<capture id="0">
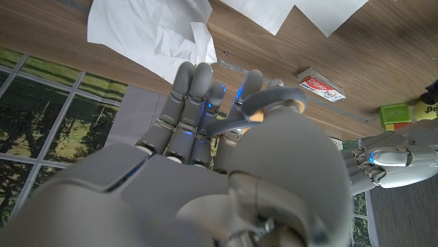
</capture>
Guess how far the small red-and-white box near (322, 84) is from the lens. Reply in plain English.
The small red-and-white box near (322, 84) sits about 36.9 cm away.
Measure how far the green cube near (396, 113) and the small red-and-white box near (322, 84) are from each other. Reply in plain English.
~30.7 cm
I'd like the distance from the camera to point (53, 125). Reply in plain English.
Looks like 42.5 cm.
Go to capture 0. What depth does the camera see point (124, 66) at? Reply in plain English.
I'd estimate 43.6 cm.
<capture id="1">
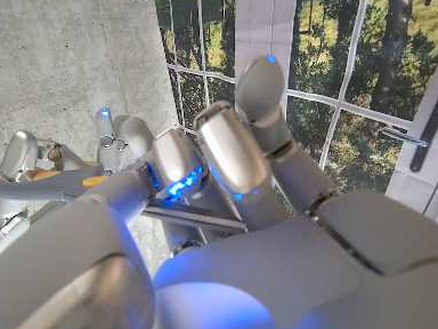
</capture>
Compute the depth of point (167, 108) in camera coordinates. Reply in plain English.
It's 96.1 cm away.
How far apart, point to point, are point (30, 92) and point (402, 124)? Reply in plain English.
~84.5 cm
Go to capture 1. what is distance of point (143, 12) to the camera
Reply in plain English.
Estimated at 81.0 cm.
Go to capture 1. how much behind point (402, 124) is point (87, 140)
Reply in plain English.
It's 37.9 cm farther away.
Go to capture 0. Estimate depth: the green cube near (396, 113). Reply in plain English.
Roughly 46.3 cm from the viewpoint.
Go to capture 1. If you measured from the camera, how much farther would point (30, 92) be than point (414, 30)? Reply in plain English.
Roughly 27.3 cm.
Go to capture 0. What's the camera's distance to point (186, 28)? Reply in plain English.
29.6 cm or so.
